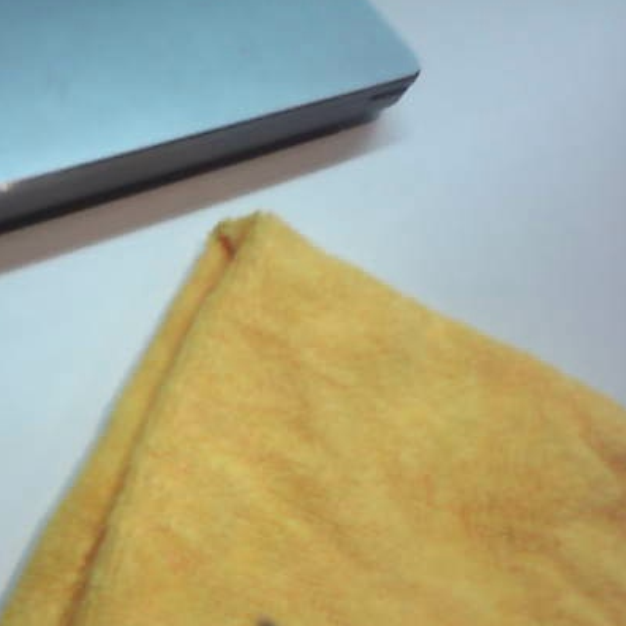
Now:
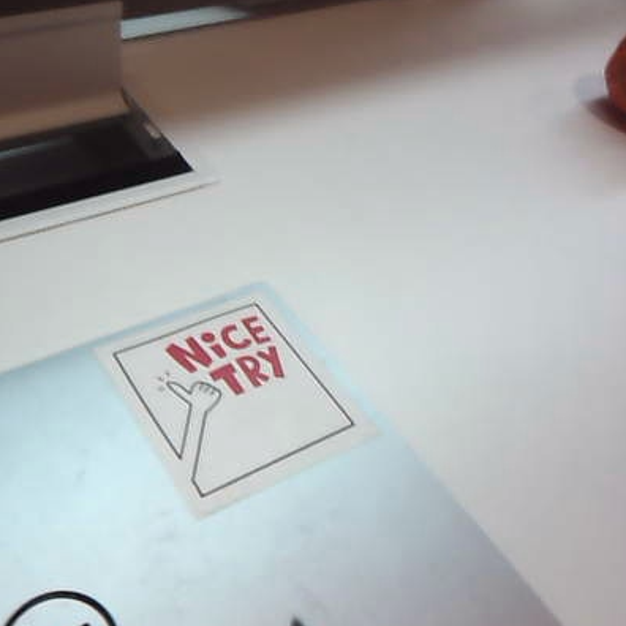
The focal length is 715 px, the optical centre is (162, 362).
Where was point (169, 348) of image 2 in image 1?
out of view
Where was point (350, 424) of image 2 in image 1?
out of view
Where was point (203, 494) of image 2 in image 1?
out of view
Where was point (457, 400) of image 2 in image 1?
out of view
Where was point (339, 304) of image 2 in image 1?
out of view
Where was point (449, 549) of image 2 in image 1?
out of view
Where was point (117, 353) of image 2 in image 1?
out of view
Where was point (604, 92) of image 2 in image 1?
out of view
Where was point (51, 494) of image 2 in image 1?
out of view
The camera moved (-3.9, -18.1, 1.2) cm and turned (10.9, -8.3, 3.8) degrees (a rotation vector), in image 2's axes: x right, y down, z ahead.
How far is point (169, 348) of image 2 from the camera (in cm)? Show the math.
Same point in image 1: out of view, so can't triangulate
Estimated depth ≈ 31.2 cm
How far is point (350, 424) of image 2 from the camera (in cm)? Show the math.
Same point in image 1: out of view, so can't triangulate
Estimated depth ≈ 29.8 cm
